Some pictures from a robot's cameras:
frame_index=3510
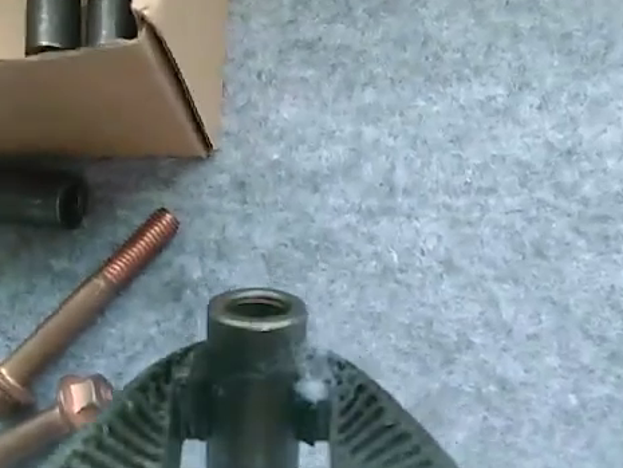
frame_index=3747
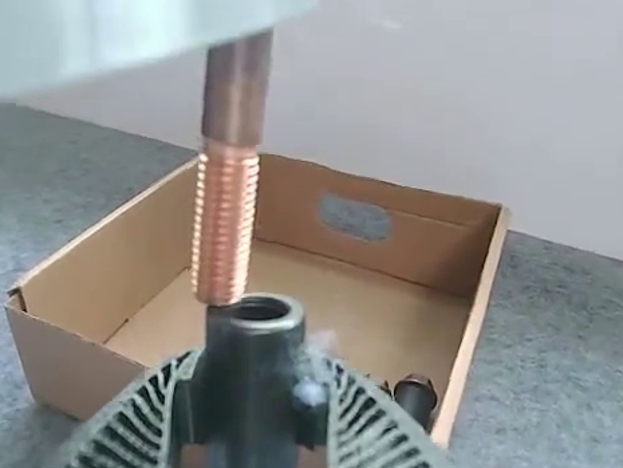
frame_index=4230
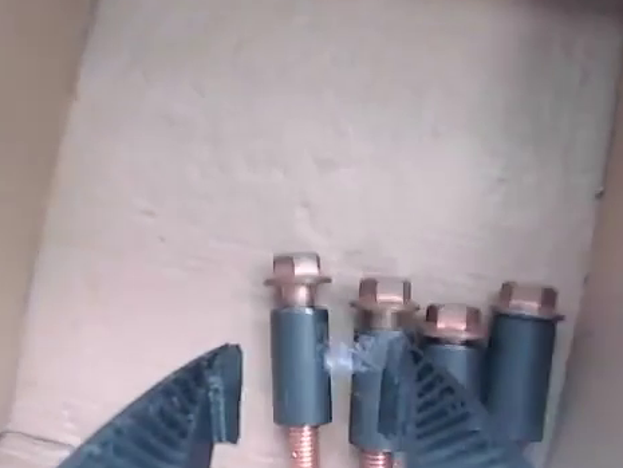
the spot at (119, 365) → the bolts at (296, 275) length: 74mm
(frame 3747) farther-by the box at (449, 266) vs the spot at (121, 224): 59mm
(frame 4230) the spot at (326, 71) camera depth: 218mm
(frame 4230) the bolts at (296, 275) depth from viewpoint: 191mm
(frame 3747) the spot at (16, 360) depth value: 322mm
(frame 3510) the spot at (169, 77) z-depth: 160mm
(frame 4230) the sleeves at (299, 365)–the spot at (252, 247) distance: 47mm
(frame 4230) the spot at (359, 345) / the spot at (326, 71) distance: 97mm
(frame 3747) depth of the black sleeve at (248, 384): 107mm
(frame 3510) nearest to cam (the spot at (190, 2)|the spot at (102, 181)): The spot at (190, 2)
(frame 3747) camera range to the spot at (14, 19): 47mm
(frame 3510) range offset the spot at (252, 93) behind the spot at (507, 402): 43mm
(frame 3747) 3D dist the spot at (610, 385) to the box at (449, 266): 109mm
